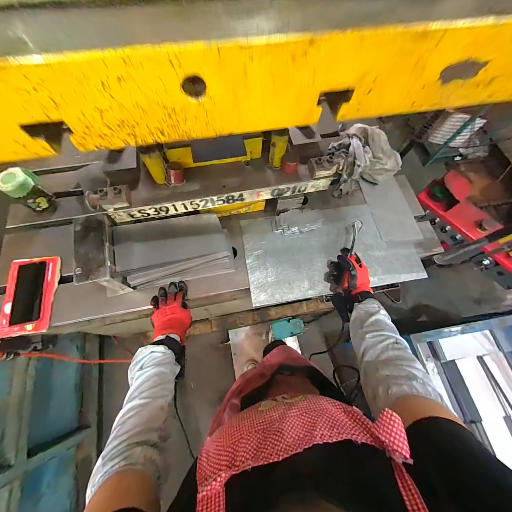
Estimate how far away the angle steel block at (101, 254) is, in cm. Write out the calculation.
Endpoints: (82, 217), (109, 296)
Real size ≈ 20.5 cm
Size in the image = √((109 − 82)² + (296 − 217)²) = 83 px
Focal length ≈ 230 px
Distance from the camera = focal length × real size / size in the image = 230 × 20.5 / 83 = 56.8 cm
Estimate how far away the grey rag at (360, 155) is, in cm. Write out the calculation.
Endpoints: (334, 181), (401, 159)
Real size ≈ 22.7 cm
Size in the image = √((401 − 334)² + (181 − 159)²) = 71 px
Distance from the camera = focal length × real size / size in the image = 230 × 22.7 / 71 = 73.5 cm
